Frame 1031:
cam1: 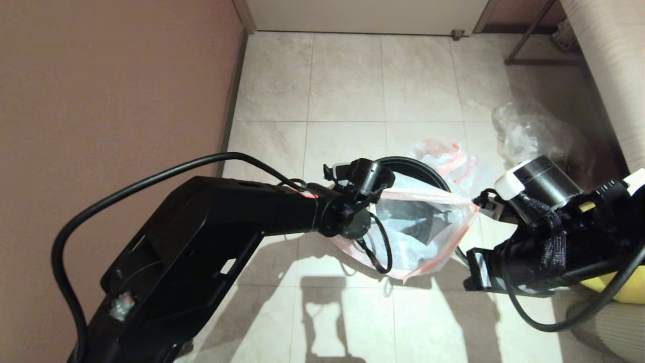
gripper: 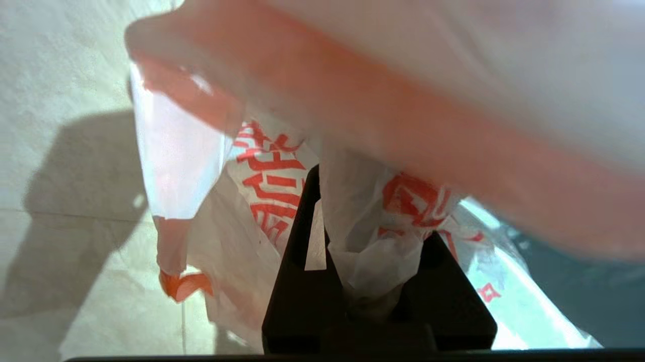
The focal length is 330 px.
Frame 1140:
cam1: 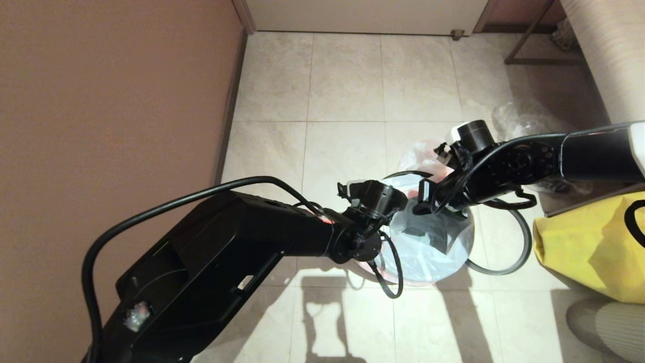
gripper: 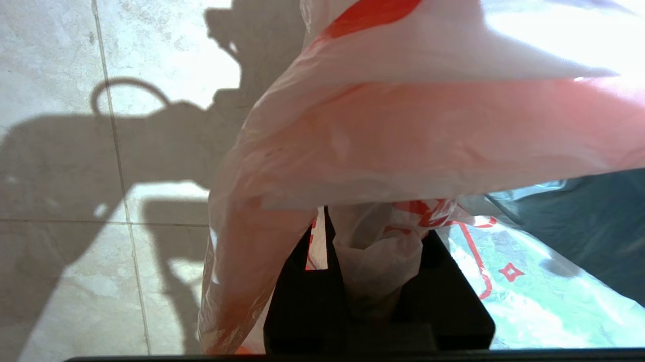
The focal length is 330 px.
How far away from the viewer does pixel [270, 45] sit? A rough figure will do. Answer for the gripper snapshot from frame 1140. 32 cm
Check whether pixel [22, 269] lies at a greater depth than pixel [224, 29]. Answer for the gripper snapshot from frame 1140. yes
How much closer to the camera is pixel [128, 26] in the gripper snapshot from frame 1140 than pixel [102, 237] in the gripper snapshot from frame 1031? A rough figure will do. 12 cm
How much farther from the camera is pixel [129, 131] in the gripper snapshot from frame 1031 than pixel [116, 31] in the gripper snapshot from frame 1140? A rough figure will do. 7 cm
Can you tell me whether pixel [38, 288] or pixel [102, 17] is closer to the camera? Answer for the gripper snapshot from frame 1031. pixel [102, 17]
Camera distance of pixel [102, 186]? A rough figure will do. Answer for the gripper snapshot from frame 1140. 35 cm
